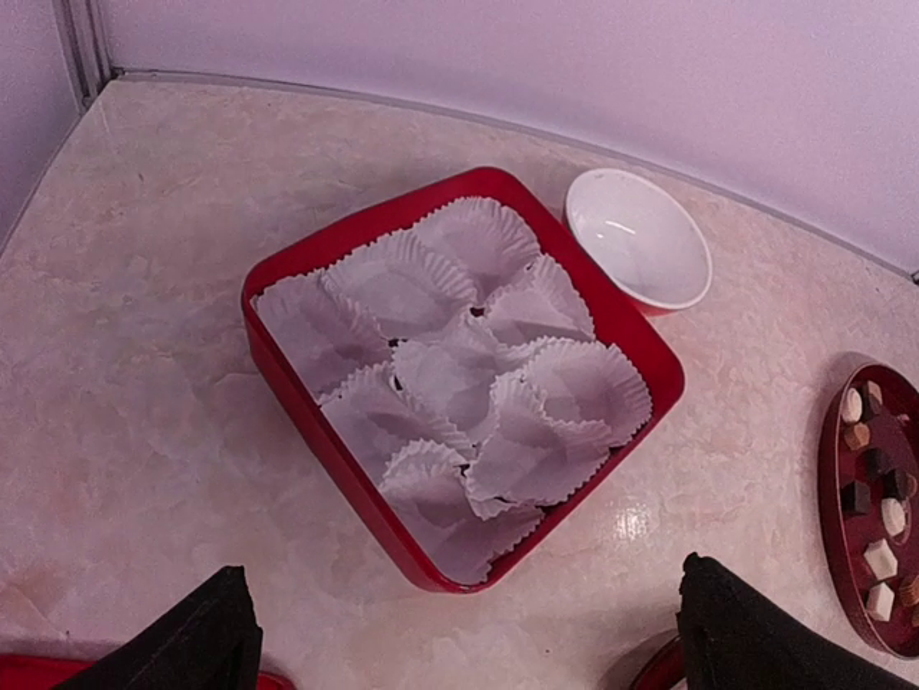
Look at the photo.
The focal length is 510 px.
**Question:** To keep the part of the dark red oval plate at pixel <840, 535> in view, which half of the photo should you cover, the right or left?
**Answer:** Left.

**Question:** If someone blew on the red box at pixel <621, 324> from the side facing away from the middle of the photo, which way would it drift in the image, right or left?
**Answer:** Left.

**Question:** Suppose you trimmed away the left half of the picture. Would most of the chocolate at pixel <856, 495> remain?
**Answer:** Yes.

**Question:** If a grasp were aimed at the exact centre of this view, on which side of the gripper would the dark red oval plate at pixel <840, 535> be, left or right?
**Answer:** Right.

